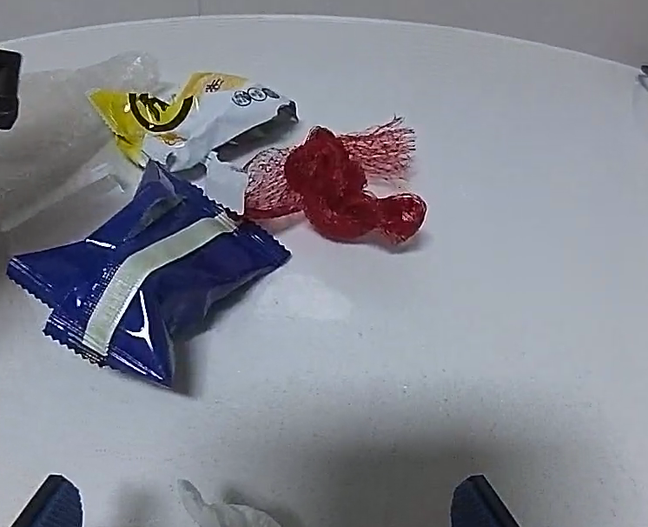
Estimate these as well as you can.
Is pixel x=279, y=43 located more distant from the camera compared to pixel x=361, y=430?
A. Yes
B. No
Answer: A. Yes
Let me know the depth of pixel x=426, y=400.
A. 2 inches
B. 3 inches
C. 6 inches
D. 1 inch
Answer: C. 6 inches
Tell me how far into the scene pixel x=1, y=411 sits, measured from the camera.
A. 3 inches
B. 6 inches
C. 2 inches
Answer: B. 6 inches
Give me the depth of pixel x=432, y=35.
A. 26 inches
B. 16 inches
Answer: B. 16 inches
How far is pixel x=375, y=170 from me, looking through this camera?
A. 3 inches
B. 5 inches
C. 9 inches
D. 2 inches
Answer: C. 9 inches
